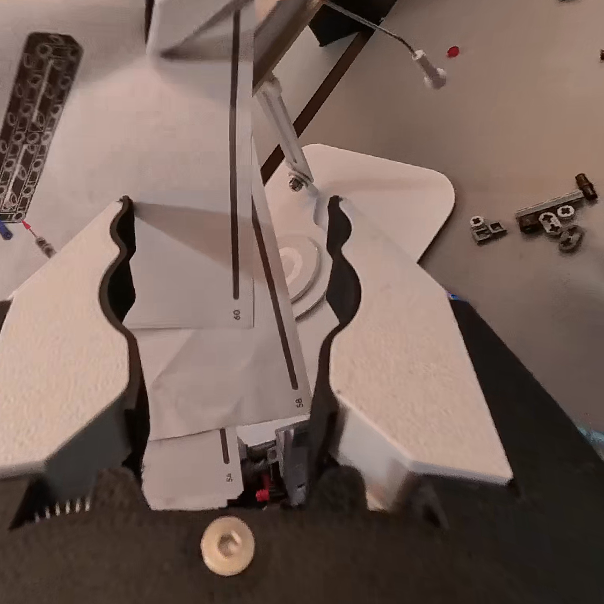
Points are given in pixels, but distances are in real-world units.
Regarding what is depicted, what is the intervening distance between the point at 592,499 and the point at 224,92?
0.133 meters

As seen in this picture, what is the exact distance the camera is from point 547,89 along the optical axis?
29.5 centimetres

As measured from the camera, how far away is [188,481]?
18.0 cm

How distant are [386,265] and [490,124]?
10.04 inches

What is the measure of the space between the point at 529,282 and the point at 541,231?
3.1 cm

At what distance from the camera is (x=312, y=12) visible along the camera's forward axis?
0.654 ft

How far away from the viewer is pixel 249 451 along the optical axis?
0.257 m

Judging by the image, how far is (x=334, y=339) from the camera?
0.278 feet

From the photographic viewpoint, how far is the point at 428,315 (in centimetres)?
9.3

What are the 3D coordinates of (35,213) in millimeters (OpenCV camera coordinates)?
(-92, -30, 133)

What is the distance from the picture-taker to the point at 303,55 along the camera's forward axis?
0.454 meters

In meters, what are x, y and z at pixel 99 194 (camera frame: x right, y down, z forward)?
(-0.069, -0.037, 0.133)

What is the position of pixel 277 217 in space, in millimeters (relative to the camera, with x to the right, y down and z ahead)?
(-24, -75, 366)

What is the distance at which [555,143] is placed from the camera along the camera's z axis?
0.916 feet

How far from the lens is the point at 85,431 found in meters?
0.064
